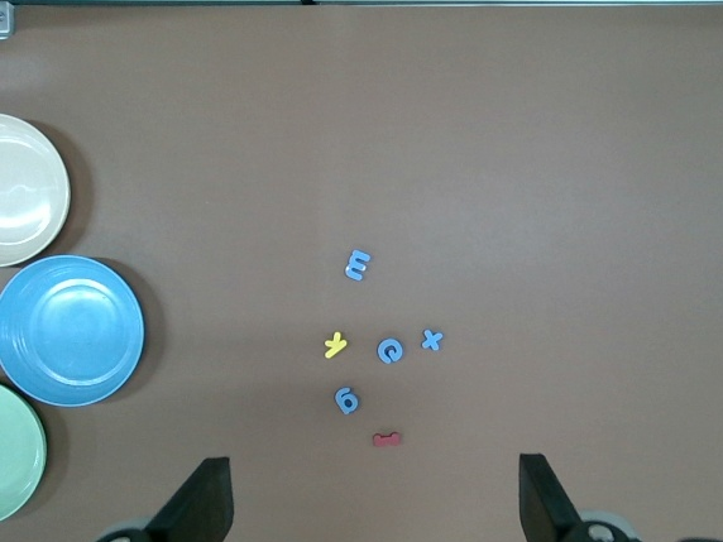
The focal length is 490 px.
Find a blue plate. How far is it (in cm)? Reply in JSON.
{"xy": [71, 319], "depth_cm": 65.0}
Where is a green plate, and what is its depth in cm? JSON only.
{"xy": [20, 428], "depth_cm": 64.2}
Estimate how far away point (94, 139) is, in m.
0.648
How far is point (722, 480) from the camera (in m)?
0.655
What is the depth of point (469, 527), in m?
0.660
